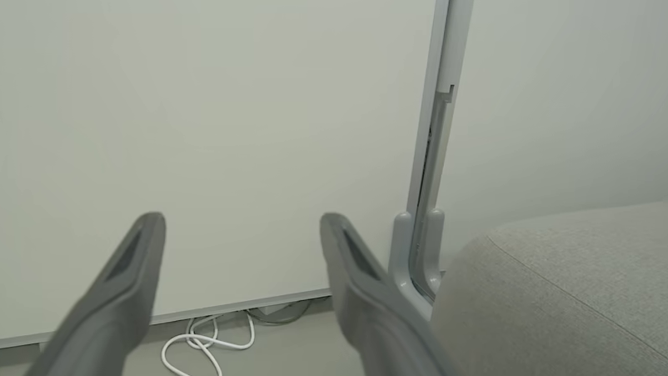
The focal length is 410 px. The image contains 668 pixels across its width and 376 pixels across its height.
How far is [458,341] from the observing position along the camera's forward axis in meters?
0.61

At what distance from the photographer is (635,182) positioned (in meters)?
1.16

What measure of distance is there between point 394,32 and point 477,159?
34.4 cm

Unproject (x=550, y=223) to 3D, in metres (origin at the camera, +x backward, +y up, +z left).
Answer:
(-0.634, -0.050, -0.301)

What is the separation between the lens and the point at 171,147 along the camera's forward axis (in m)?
0.66

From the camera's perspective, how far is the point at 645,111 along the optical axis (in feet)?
3.53

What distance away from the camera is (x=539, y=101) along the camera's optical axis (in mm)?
939

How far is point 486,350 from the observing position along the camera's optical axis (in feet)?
1.85

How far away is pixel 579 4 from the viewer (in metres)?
0.88

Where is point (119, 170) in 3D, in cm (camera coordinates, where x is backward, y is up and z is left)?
(-63.4, 3.0, 35.6)

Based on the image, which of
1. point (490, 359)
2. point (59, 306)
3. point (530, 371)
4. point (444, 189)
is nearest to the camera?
point (530, 371)

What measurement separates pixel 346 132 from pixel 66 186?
19.82 inches

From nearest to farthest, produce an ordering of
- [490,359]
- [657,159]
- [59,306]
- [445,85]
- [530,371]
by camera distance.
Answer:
[530,371] < [490,359] < [59,306] < [445,85] < [657,159]

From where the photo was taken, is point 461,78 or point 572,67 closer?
point 461,78

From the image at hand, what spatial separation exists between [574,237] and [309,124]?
16.77 inches

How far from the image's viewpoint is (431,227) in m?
0.95

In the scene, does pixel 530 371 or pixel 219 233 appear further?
pixel 219 233

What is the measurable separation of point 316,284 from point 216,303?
0.22m

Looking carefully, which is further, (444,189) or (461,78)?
(444,189)

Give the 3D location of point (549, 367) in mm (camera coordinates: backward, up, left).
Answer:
(-479, -194, -230)

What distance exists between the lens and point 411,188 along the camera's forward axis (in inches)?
35.28

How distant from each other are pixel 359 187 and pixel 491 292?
13.46 inches

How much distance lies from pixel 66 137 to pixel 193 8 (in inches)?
11.26
